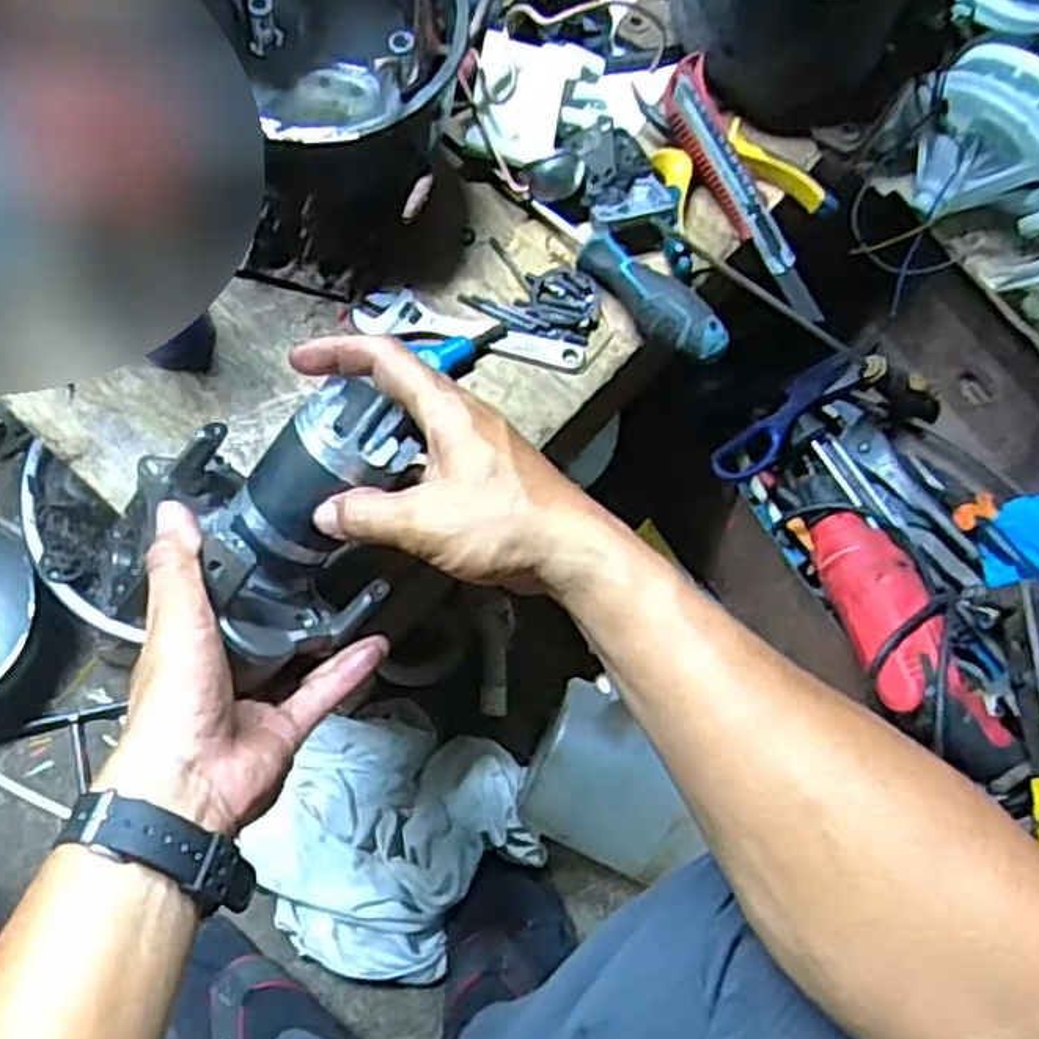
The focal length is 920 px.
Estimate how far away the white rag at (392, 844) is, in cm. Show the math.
Edges: (494, 741), (300, 956)
Real size parallel to the image plane ≈ 23.7 cm
Size in the image = √((494 - 300)² + (956 - 741)²) = 290 px
Depth = focal length · real size / size in the image = 920 · 23.7 / 290 = 75.2 cm
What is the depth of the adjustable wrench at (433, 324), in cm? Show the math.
Edges: (353, 306), (586, 350)
Real size parallel to the image plane ≈ 15.2 cm
Size in the image = √((586 - 353)² + (350 - 306)²) = 237 px
Depth = focal length · real size / size in the image = 920 · 15.2 / 237 = 59.0 cm
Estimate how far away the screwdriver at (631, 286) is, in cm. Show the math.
Edges: (526, 203), (726, 350)
Real size parallel to the image plane ≈ 15.9 cm
Size in the image = √((726 - 526)² + (350 - 203)²) = 248 px
Depth = focal length · real size / size in the image = 920 · 15.9 / 248 = 59.0 cm
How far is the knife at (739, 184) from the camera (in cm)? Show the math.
Edges: (680, 63), (808, 322)
Real size parallel to the image plane ≈ 19.5 cm
Size in the image = √((808 - 680)² + (322 - 63)²) = 289 px
Depth = focal length · real size / size in the image = 920 · 19.5 / 289 = 62.1 cm
